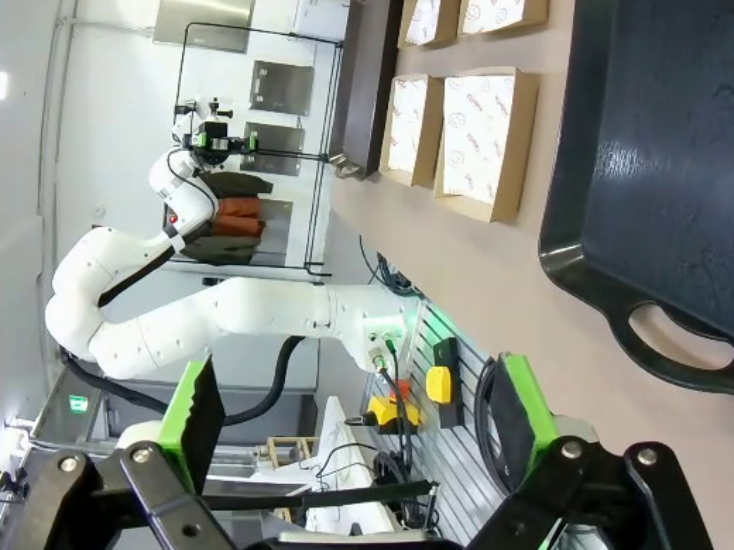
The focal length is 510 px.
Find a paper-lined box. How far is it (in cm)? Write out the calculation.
Position in the image: (417, 95)
Edge pixels: (405, 183), (421, 74)
Apparent size = √((421 - 405)² + (183 - 74)²) = 110 px
Real size ≈ 14.6 cm
Distance = focal length · real size / apparent size = 510 · 14.6 / 110 = 67.7 cm
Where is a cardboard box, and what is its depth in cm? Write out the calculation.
Position in the image: (419, 175)
Edge pixels: (405, 183), (421, 74)
Apparent size = √((421 - 405)² + (183 - 74)²) = 110 px
Real size ≈ 14.6 cm
Distance = focal length · real size / apparent size = 510 · 14.6 / 110 = 67.7 cm
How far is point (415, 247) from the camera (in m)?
0.687
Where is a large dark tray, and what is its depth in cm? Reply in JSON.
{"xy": [671, 213], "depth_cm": 27.9}
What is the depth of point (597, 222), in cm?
34.7
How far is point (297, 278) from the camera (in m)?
4.692
